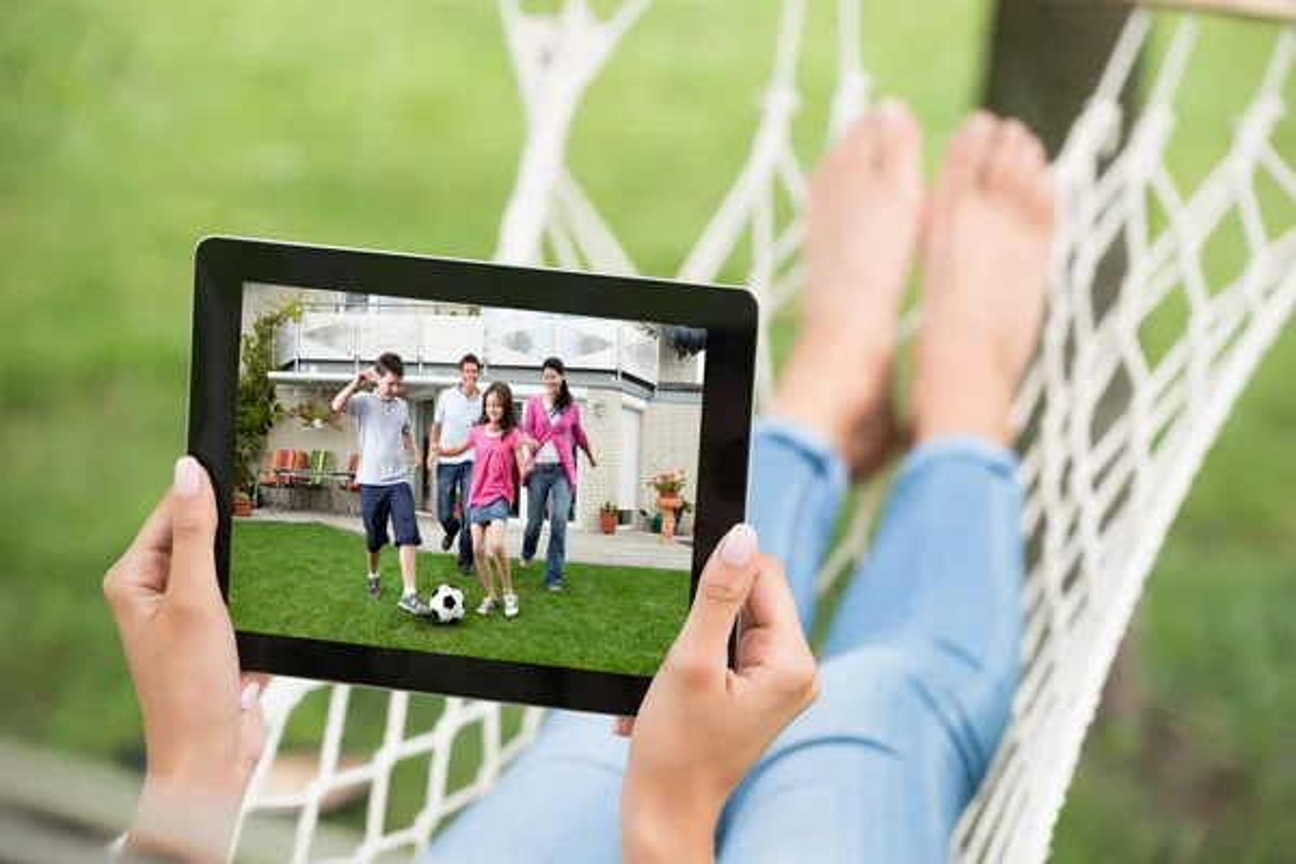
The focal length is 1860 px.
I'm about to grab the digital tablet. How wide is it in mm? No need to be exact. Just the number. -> 240
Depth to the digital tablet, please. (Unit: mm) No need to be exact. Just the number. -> 815
